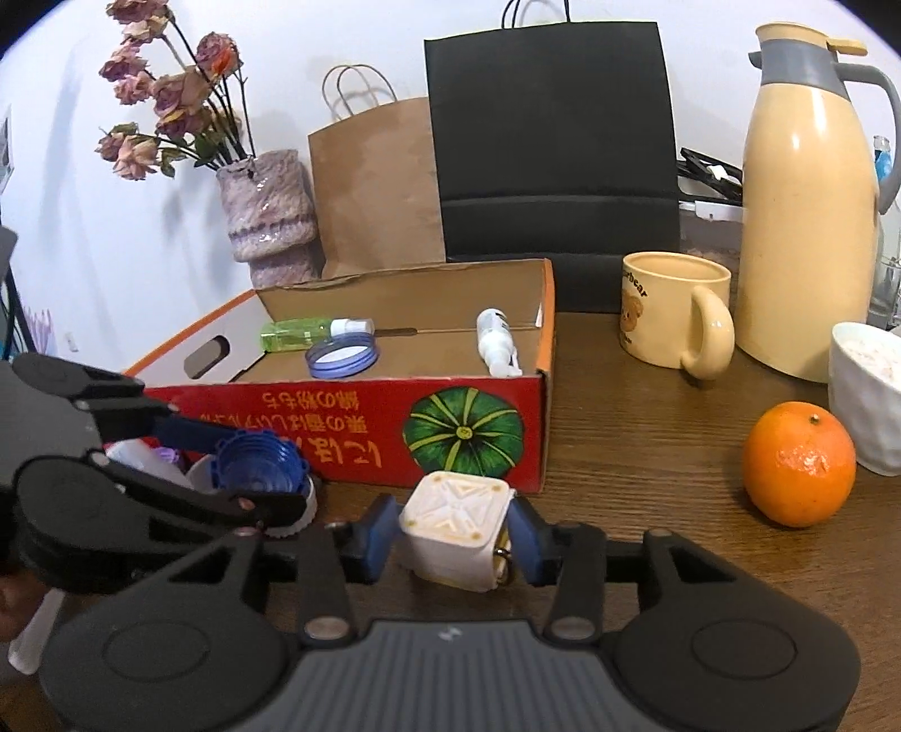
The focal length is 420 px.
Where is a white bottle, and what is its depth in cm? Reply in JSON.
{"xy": [495, 342], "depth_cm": 32.2}
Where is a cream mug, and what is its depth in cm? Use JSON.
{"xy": [674, 318], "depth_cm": 28.2}
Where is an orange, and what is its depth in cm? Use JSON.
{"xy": [799, 466], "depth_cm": 13.9}
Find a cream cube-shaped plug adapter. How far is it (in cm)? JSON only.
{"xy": [455, 542], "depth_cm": 12.8}
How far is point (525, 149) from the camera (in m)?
0.36
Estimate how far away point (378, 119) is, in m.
0.43
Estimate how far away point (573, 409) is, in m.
0.28
